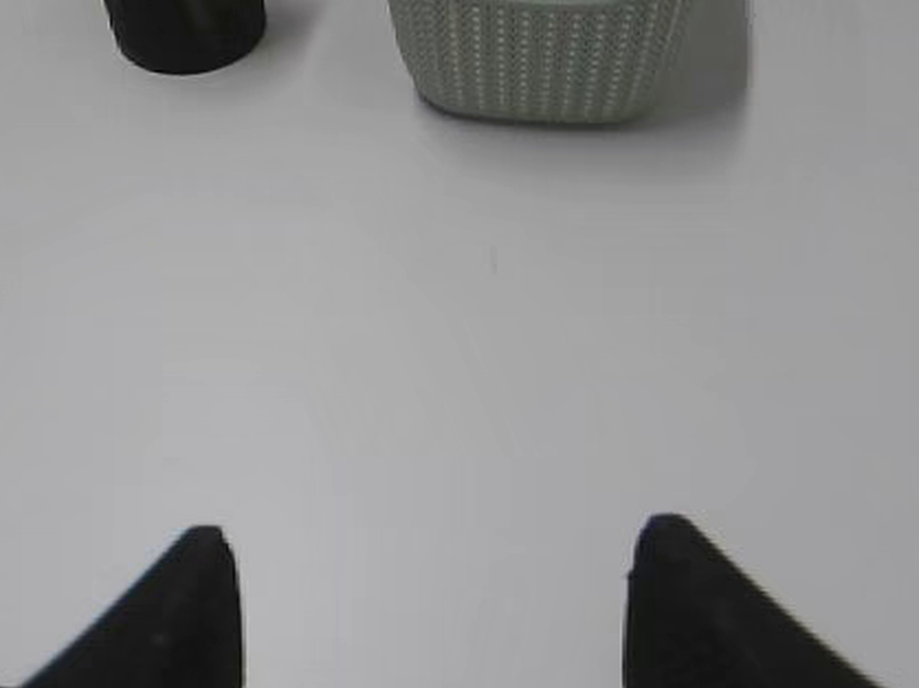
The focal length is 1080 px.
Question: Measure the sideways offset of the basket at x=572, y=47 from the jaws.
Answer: Right 6.4 cm.

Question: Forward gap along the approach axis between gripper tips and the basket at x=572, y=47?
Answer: Around 37.1 cm.

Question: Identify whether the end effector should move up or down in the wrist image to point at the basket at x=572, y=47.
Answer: Up.

